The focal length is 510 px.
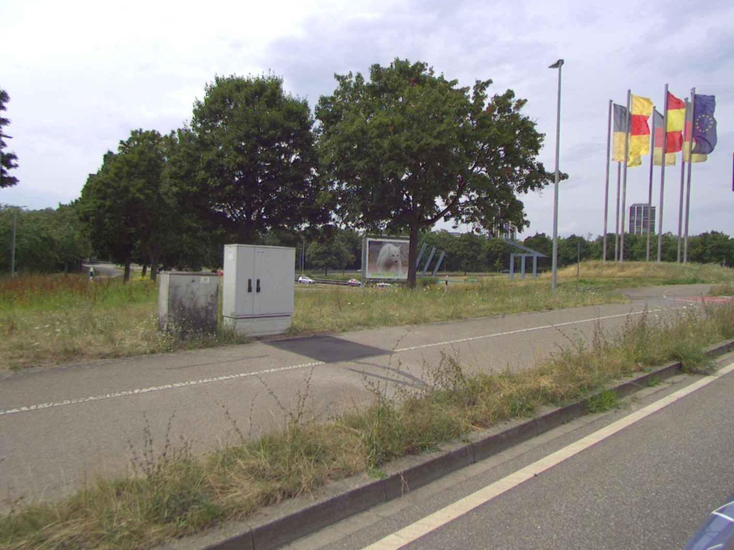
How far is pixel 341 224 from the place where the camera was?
114 feet

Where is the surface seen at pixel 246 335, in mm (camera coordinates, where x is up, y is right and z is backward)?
(-879, -1822, -7661)

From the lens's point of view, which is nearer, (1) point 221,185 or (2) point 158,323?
(2) point 158,323

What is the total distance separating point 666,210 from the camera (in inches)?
2292

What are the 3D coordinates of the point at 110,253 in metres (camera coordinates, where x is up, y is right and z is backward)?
(2.01, -24.59, -47.16)

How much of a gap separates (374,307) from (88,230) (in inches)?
1318

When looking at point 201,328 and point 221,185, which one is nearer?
point 201,328

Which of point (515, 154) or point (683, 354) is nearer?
point (683, 354)

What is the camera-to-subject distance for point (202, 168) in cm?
2968

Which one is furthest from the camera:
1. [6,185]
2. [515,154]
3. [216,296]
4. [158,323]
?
[6,185]

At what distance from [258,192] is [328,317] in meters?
23.5

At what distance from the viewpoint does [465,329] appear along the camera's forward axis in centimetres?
952

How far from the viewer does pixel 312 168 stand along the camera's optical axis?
121ft

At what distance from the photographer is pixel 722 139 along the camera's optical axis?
56.8m

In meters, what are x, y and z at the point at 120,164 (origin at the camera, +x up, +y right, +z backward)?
(7.70, -17.78, -35.26)

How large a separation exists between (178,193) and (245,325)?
24.4 m

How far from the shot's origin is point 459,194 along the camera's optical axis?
3112 centimetres

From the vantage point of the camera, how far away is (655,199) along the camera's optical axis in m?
65.6

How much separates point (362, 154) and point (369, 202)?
3.71 metres

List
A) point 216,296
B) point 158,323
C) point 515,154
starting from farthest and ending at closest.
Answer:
point 515,154 → point 216,296 → point 158,323

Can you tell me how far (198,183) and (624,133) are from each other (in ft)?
171

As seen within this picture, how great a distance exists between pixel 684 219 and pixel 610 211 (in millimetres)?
7779

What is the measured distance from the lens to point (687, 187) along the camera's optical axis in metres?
62.5
